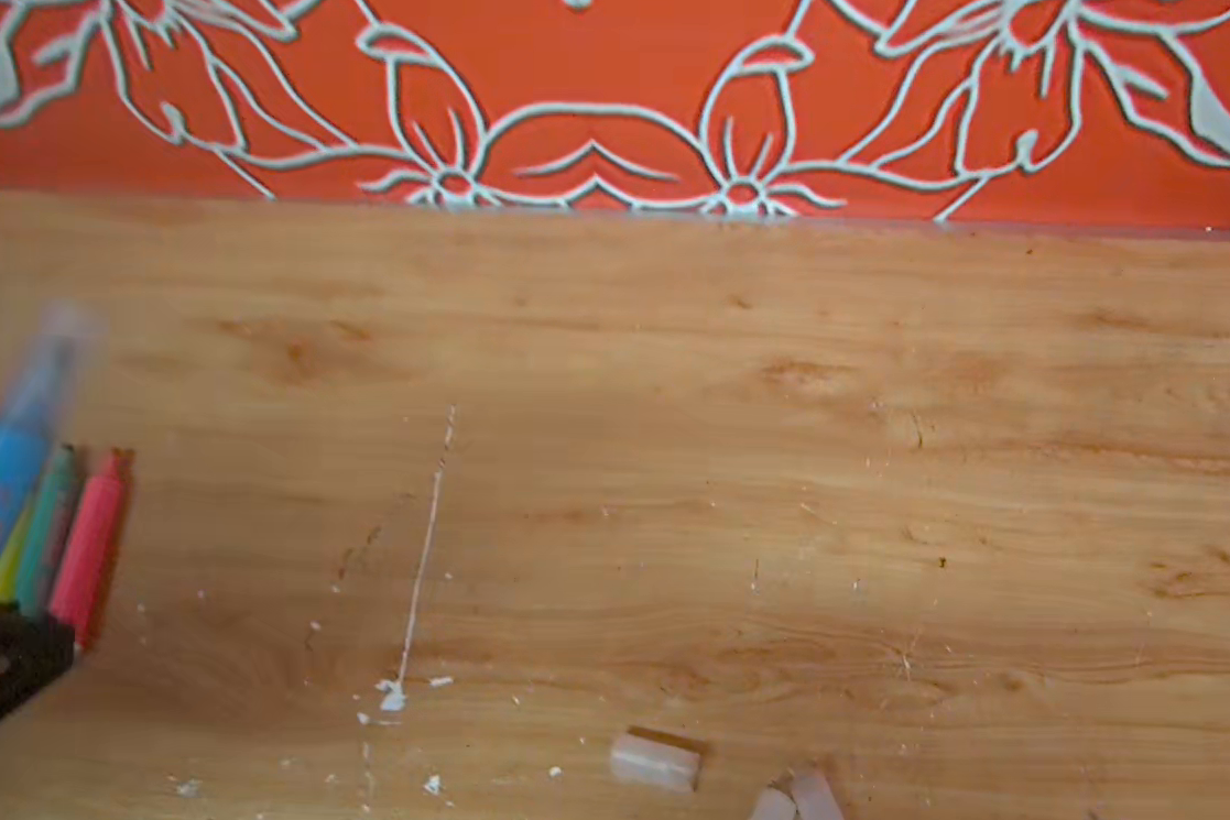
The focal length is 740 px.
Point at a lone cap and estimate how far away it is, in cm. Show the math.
Pixel: (654, 761)
Opposite edges: (610, 751), (700, 769)
Span in the image = sqrt((700 - 610)**2 + (769 - 751)**2) = 92 px
Real span ~ 3.8 cm
Depth = focal length * real span / span in the image = 740 * 3.8 / 92 = 30.6 cm
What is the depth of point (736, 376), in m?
0.459
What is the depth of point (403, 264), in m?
0.531
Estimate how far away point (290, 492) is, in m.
0.404
